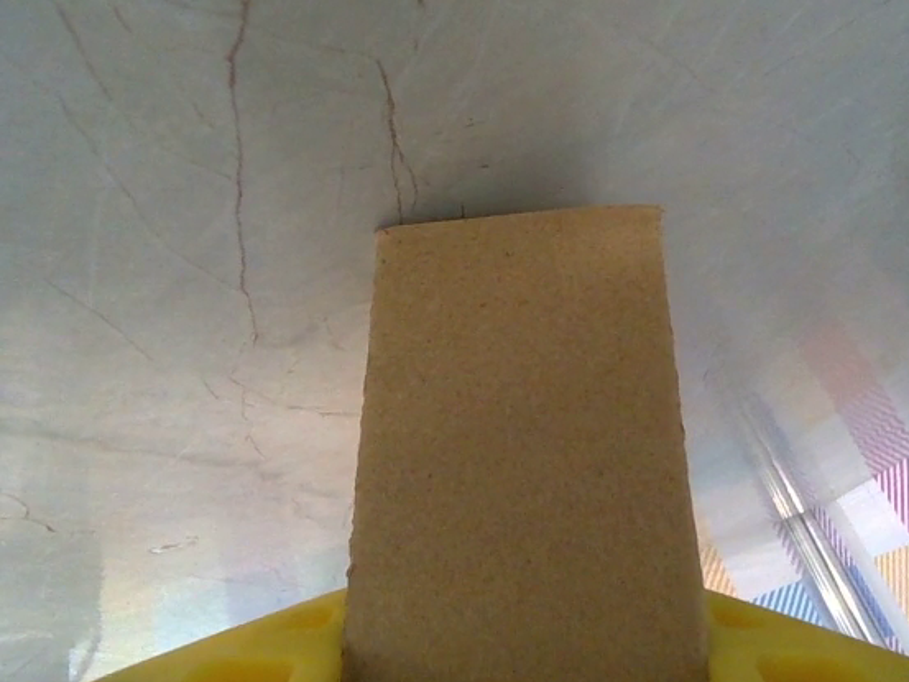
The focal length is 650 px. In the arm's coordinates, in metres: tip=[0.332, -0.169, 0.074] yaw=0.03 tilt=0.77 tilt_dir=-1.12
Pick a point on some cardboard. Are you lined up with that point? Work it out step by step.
Cardboard: pixel (518, 472)
Going straight down, the gripper lands at: (400, 305)
Gap right in the picture ≈ 0.006 m
Gap up in the picture ≈ 0.027 m (measured in the arm's xy plane; from this camera angle, the point appears below the landing spot)
Picture right, in the arm's axes = (cos(yaw), sin(yaw)) = (cos(0.03), sin(0.03)) = (1.000, 0.030)
Picture up, in the arm's axes = (-sin(yaw), cos(yaw)) = (-0.030, 1.000)
Move = gap right · picture right + gap up · picture up = 0.006 · (1.000, 0.030) + 0.027 · (-0.030, 1.000) = (0.005, 0.027) m
New position = tip + move = (0.332, -0.169) + (0.005, 0.027) = (0.337, -0.142) m
Length of the move = √(0.005² + 0.027²) = 0.027 m
Lined up (within 0.02 m)? 0.027 ≥ 0.02, so no
